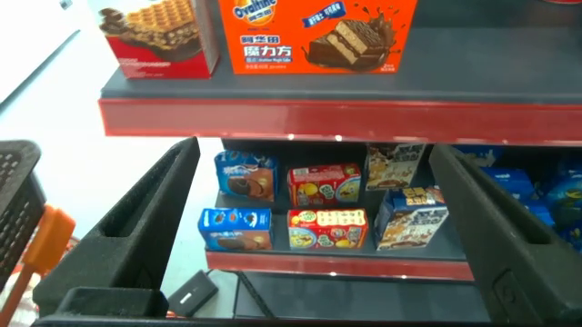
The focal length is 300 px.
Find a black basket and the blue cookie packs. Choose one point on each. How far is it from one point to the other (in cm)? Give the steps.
Black basket: at (16, 209), depth: about 31.3 cm
Blue cookie packs: at (235, 226), depth: about 55.3 cm
Difference in the image plane: about 19.5 cm
Depth difference = 55.3 - 31.3 = 24.0 cm
Distance = sqrt(difference in the image plane^2 + depth difference^2) = sqrt(19.5^2 + 24.0^2) = 30.9 cm
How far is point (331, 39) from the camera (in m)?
0.278
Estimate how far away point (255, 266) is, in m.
0.614
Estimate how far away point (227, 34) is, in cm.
27.9
